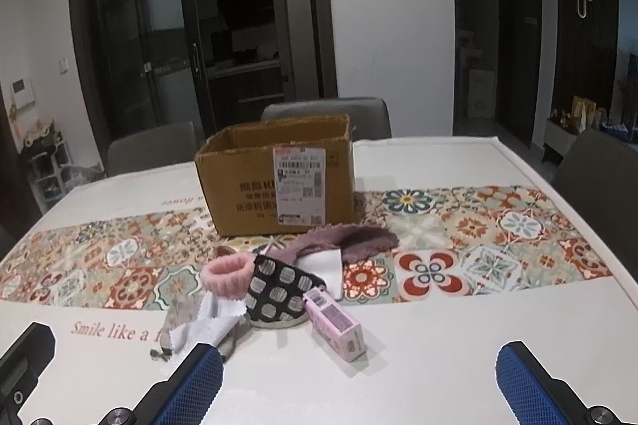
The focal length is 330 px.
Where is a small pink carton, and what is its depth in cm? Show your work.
Position in the image: (334, 326)
Edge pixels: (306, 292), (362, 354)
Apparent size = √((362 − 306)² + (354 − 292)²) = 84 px
Real size ≈ 8.5 cm
Distance from the camera = focal length × real size / apparent size = 330 × 8.5 / 84 = 33.4 cm
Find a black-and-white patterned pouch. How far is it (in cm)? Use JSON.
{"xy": [278, 291], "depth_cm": 35.2}
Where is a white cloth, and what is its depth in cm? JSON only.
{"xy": [202, 328], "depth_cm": 33.5}
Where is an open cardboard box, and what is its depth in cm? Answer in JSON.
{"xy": [278, 183], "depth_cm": 46.3}
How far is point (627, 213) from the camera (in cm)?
45.8
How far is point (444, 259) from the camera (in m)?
0.452
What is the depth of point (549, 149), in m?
2.360
